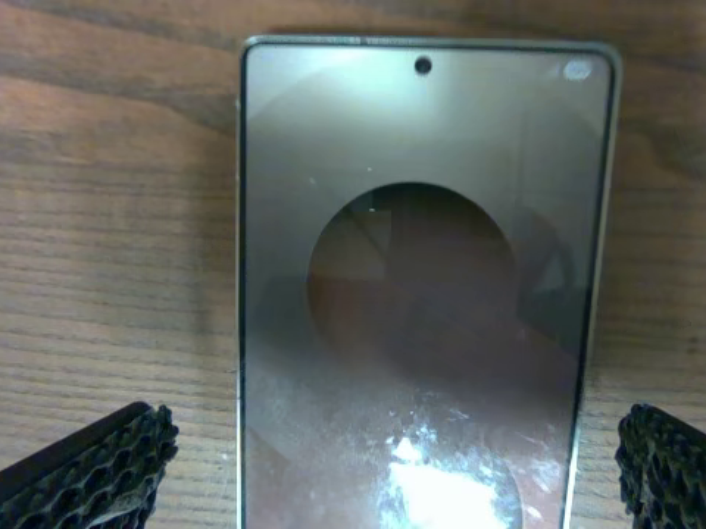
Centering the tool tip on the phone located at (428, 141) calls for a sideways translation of 0.8 cm to the right.
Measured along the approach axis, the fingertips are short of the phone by 2.9 cm.
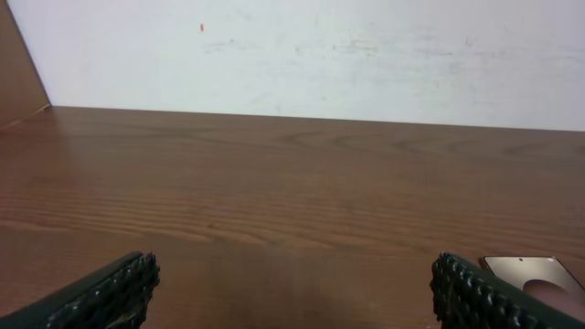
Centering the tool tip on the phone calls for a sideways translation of 23.8 cm to the right.
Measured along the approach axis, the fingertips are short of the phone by 14.1 cm.
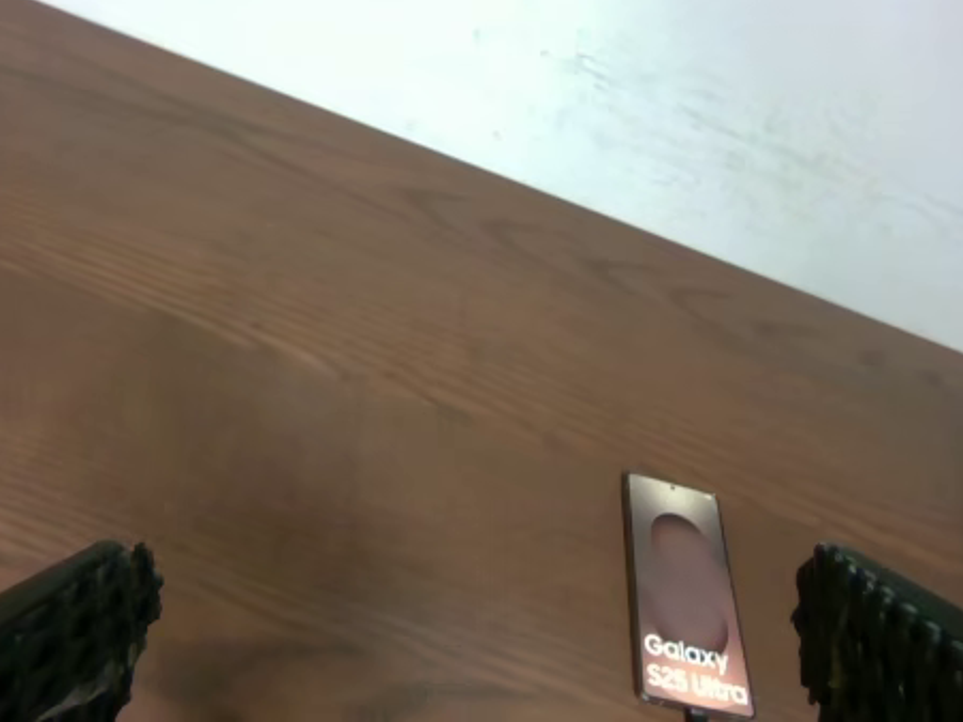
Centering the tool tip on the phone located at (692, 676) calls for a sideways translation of 13.3 cm to the right.
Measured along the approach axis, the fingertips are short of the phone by 22.0 cm.
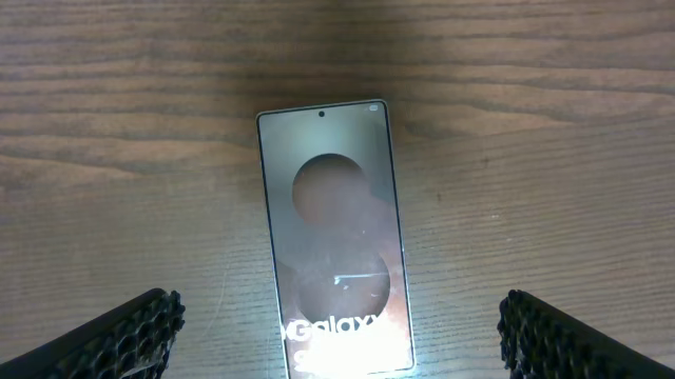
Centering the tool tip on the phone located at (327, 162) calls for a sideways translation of 0.7 cm to the left.
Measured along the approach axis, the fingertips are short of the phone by 11.2 cm.
